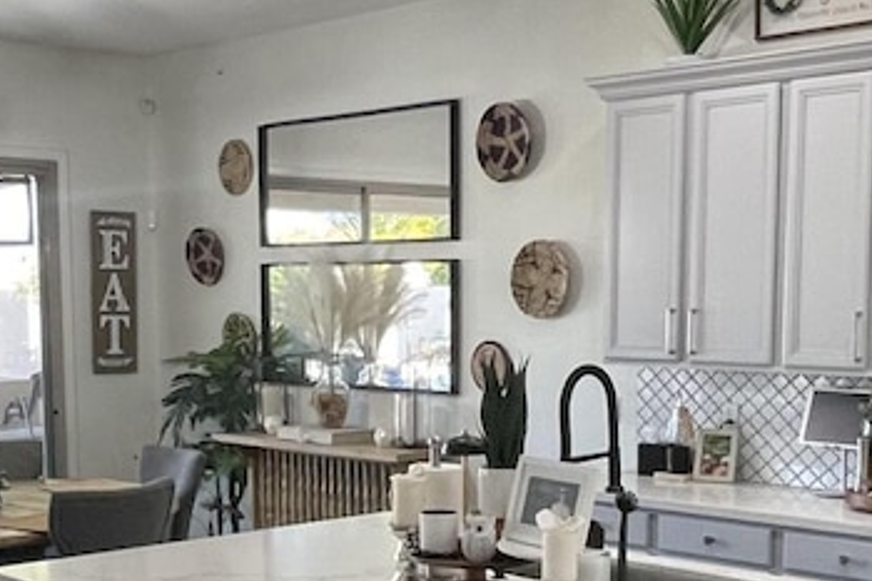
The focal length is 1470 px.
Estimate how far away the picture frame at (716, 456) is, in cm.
553.9
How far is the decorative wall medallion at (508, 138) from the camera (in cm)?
621.5
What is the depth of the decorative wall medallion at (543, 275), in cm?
614.8
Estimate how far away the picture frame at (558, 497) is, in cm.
329.7
